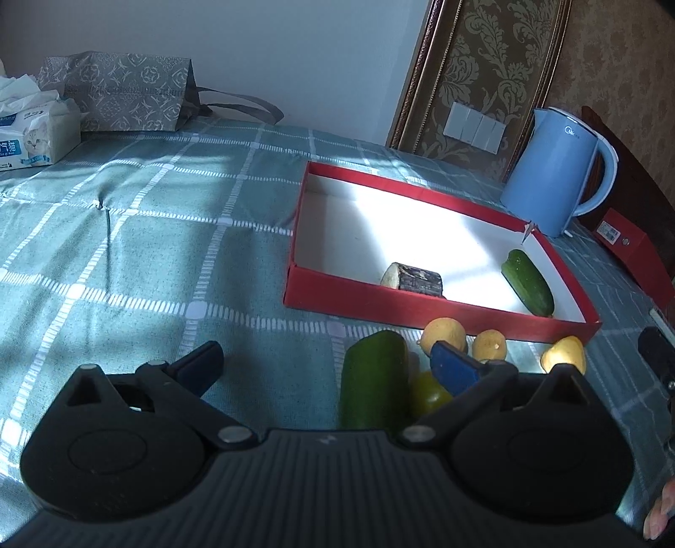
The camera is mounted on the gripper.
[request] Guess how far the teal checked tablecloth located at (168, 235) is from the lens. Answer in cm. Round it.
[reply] 22 cm or so.
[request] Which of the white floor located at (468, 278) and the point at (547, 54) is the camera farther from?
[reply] The point at (547, 54) is the more distant one.
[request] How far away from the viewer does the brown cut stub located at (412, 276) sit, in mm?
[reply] It's 198 mm away.
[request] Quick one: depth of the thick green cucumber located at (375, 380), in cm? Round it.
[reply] That's 14 cm.
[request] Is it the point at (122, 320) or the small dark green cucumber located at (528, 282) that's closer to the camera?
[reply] Looks like the point at (122, 320).
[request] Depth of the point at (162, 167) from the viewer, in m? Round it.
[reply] Somewhere near 0.31 m.
